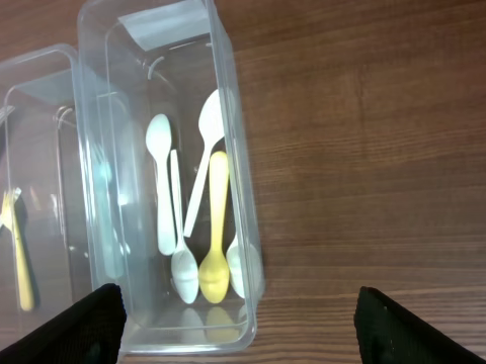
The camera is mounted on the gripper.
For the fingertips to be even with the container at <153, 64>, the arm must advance 343 millimeters.
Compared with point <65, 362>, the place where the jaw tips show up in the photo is higher.
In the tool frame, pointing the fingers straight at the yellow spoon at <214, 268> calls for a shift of 27 millimeters to the left and 153 millimeters down.
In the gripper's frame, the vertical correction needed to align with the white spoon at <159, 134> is 37 millimeters down.
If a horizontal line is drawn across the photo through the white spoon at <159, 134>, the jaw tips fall below it.
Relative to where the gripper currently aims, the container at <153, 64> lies 105 millimeters to the left and 35 millimeters up.
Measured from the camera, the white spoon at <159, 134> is 376 millimeters away.
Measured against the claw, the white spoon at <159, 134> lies left.
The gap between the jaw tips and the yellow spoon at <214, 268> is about 254 millimeters.
